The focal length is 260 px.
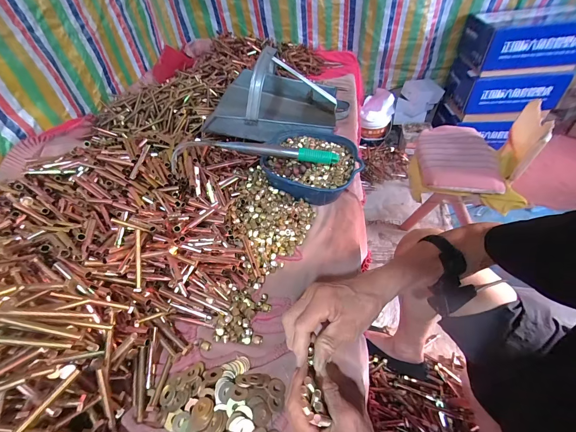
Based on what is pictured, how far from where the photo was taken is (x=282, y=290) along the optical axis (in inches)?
18.73

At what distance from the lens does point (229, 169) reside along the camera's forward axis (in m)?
0.64

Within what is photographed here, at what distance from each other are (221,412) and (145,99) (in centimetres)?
96.8

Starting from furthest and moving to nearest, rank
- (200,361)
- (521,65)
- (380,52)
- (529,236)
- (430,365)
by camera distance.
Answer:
(380,52), (521,65), (430,365), (200,361), (529,236)

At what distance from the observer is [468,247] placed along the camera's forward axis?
383mm

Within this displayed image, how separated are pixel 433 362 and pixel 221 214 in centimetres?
76.2

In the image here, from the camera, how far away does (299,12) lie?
51.40 inches

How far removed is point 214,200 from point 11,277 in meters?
0.32

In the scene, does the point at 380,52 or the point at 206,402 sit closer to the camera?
the point at 206,402

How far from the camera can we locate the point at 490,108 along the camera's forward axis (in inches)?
52.24

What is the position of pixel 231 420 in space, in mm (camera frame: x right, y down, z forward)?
(-70, 255, 329)

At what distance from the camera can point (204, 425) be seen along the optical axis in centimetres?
33.8

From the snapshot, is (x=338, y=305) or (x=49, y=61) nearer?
(x=338, y=305)

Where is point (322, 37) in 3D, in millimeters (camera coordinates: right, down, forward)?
(188, -976, 1447)

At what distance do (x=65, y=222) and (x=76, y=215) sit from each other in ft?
0.07

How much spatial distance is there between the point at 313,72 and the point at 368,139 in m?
0.53

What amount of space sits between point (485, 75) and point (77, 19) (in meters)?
1.68

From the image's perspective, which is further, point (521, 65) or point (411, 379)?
point (521, 65)

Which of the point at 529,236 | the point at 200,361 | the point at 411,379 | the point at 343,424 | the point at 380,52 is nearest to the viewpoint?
the point at 343,424

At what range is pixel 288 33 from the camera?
55.99 inches

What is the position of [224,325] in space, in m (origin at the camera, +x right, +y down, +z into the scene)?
(-0.103, 0.179, 0.430)

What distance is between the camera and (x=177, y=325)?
1.485ft

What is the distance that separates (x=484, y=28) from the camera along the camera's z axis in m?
1.26
